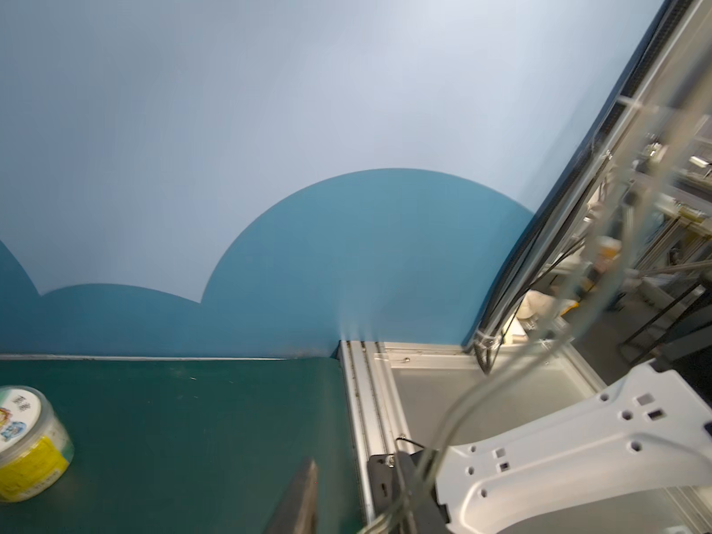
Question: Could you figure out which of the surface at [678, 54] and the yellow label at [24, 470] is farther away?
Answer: The surface at [678, 54].

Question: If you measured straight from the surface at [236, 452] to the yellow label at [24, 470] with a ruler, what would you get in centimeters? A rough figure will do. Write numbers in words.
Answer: Twenty centimetres.

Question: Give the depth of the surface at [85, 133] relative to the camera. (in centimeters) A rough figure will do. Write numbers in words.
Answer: Thirty-two centimetres.

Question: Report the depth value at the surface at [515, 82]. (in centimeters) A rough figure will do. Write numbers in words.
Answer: Thirty-eight centimetres.

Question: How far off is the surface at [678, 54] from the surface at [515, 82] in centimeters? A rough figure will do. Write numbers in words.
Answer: Eighteen centimetres.

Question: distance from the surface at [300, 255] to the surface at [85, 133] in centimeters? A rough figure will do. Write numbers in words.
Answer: Twenty-six centimetres.

